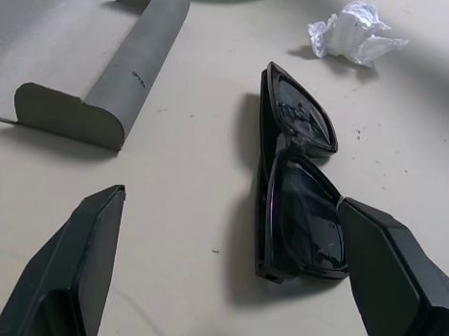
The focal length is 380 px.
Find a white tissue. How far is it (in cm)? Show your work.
Location: (352, 35)
Edge pixels: (341, 10), (371, 64)
Size in pixels = sqrt((371 - 341)**2 + (64 - 10)**2) = 62 px
Actual size ~ 5.1 cm
Depth = focal length * actual size / size in pixels = 380 * 5.1 / 62 = 31.3 cm
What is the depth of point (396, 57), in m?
0.331
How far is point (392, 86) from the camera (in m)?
0.300
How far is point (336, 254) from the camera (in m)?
0.179
